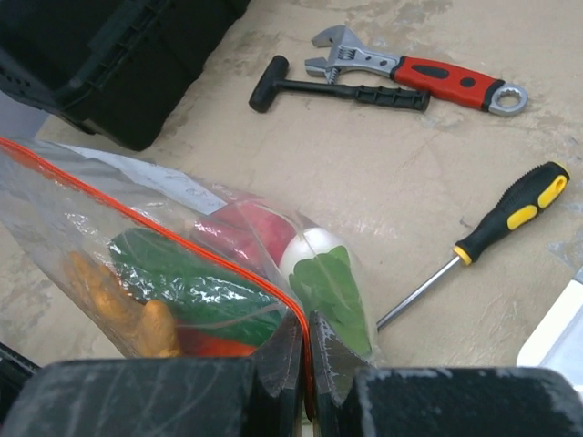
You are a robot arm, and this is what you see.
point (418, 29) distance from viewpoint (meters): 0.436
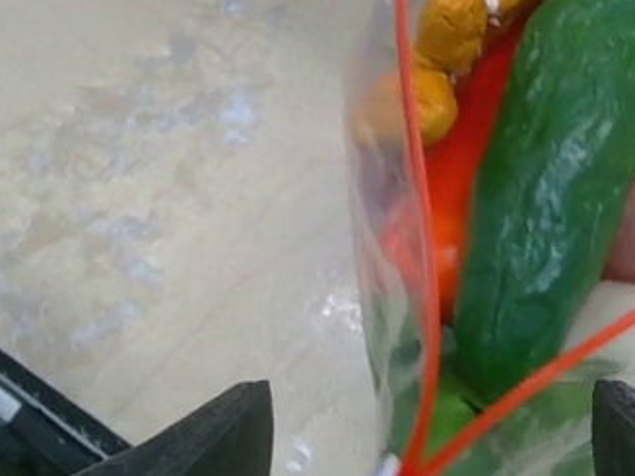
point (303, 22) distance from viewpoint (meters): 0.425
